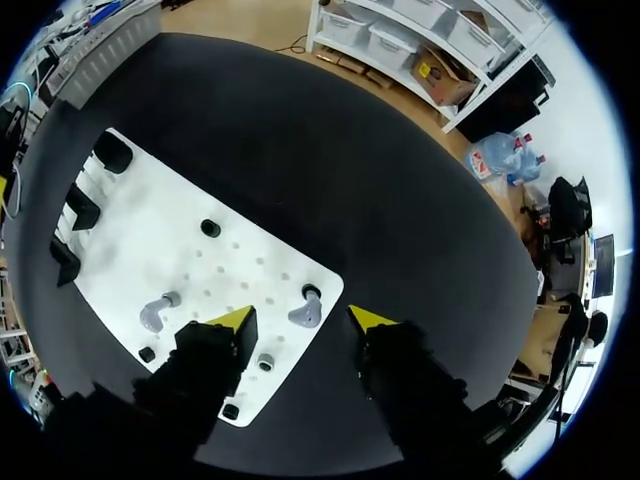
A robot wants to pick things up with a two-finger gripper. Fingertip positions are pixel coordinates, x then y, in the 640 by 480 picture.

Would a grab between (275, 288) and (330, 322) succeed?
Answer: Yes

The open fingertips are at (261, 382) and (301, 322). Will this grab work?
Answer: No

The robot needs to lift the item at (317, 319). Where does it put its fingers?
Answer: [[283, 285], [329, 318]]

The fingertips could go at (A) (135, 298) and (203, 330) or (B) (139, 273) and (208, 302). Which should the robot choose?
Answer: A

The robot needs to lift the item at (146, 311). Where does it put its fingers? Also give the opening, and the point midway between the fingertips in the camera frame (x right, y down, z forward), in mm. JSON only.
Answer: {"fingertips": [[147, 300], [187, 315]], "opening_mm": 36, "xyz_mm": [-99, 53, 117]}

